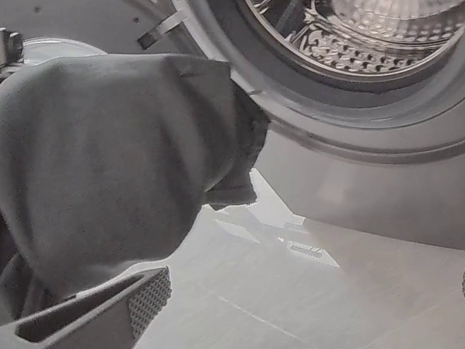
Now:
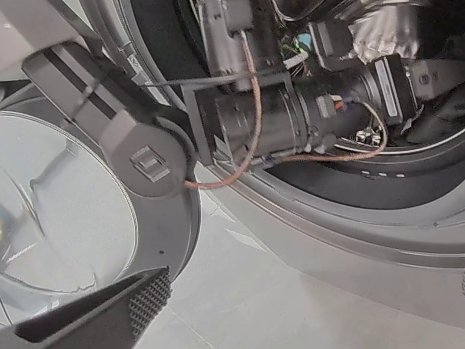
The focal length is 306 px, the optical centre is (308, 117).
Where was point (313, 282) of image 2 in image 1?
[317, 227]
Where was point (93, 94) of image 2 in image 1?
moved
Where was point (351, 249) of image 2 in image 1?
[360, 163]
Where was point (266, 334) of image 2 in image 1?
[275, 279]
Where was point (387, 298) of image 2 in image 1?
[389, 227]
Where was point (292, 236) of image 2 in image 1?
[305, 165]
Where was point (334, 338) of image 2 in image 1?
[340, 274]
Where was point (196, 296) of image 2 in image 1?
[202, 254]
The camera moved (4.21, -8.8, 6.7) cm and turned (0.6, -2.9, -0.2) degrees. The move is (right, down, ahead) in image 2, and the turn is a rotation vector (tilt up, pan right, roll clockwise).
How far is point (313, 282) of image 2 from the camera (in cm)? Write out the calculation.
In image 1: (317, 227)
Lens distortion: too large to triangulate
Depth by eye ≈ 59.0 cm
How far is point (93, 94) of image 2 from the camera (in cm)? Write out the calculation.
In image 1: it moved, so can't triangulate
Depth by eye ≈ 18.8 cm
